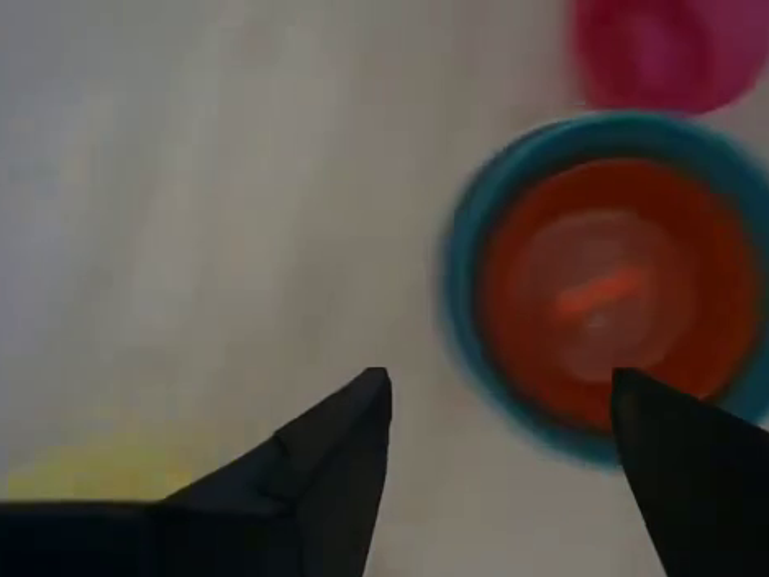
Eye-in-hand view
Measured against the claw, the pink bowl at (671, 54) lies right.
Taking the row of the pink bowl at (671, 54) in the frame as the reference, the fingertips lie below it.
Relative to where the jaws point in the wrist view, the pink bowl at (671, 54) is 9 cm up.
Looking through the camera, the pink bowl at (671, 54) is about 34 cm away.
